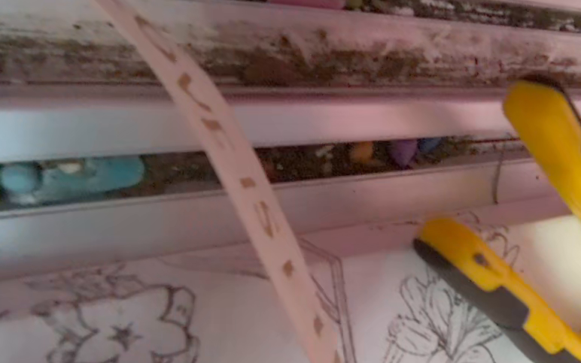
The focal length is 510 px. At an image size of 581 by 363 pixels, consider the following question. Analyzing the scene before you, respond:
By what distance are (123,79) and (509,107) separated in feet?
0.30

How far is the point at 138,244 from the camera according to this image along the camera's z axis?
0.11m

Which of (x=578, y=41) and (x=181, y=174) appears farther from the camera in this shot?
(x=578, y=41)

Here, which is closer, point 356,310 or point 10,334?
point 10,334

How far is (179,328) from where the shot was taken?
0.324 ft

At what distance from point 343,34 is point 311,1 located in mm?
13

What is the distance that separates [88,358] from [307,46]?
89 millimetres

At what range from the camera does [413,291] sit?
0.12 m

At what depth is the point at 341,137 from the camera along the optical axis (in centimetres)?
12.3

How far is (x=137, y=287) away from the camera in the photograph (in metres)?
0.10

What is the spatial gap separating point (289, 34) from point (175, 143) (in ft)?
0.16

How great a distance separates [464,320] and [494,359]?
0.02 meters

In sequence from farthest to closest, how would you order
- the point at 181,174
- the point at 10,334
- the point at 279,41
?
the point at 279,41, the point at 181,174, the point at 10,334

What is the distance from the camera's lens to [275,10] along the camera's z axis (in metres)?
0.14

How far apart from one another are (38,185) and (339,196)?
0.212ft

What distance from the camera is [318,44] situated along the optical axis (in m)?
0.14

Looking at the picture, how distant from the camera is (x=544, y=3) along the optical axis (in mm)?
181

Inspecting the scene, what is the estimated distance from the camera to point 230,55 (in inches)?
5.22

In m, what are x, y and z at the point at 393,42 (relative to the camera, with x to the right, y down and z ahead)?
(0.032, -0.040, 0.153)

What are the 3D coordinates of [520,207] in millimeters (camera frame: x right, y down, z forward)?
(70, 7, 147)

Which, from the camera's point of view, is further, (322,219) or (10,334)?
(322,219)

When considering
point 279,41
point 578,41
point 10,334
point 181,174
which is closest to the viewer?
point 10,334

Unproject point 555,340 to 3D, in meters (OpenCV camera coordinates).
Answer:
(0.070, 0.039, 0.126)
